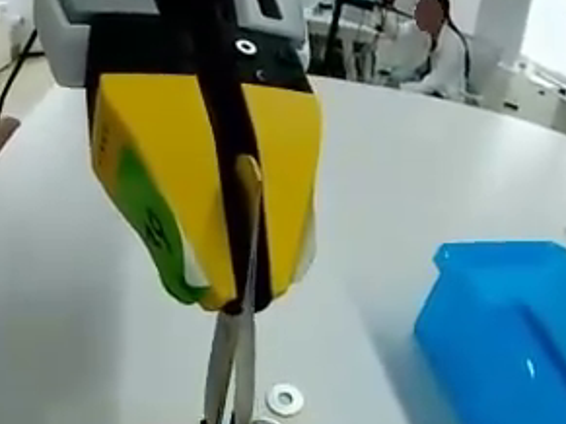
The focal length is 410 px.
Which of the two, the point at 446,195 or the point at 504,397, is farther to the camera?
the point at 446,195

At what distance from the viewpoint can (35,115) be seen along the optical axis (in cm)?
39.1

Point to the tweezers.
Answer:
(230, 362)

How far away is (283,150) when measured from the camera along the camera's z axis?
0.09 meters

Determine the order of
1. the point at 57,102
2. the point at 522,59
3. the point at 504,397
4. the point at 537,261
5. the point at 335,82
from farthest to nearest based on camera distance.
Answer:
the point at 522,59 → the point at 335,82 → the point at 57,102 → the point at 537,261 → the point at 504,397

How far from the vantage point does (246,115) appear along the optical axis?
87mm

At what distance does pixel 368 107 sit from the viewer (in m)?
0.59

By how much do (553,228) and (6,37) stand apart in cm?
451.1

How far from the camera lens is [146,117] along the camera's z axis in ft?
0.24

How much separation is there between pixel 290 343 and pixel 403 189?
0.726 ft

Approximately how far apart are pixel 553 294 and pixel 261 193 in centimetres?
24.3

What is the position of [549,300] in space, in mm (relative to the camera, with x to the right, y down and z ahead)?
(181, 53, 230)

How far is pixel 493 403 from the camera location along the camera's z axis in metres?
0.15

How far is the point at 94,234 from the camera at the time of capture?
0.769 ft

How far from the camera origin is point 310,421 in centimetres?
15.7

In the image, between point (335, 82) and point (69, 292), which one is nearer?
point (69, 292)

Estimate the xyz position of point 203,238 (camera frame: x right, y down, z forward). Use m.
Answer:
(-0.014, 0.005, 0.073)

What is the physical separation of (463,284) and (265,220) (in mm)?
132
